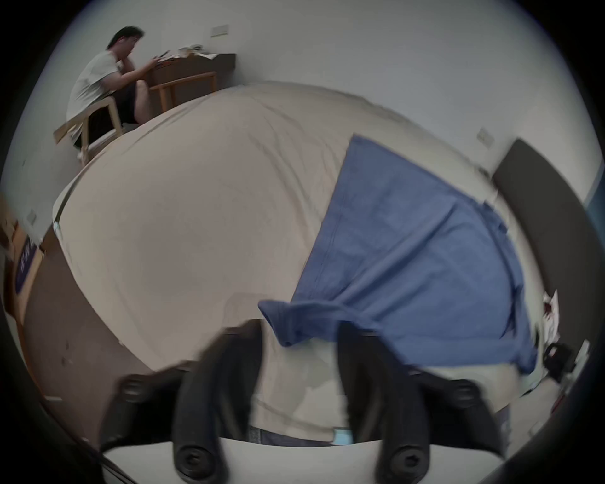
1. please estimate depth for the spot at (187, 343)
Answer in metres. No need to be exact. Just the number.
0.13
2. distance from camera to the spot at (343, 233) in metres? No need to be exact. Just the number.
0.23
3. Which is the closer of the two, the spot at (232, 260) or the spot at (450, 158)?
spot at (232, 260)
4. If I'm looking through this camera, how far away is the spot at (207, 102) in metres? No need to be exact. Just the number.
0.51
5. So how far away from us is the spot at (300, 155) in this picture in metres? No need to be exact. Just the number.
0.32
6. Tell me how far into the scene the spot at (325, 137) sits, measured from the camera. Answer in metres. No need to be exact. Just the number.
0.40
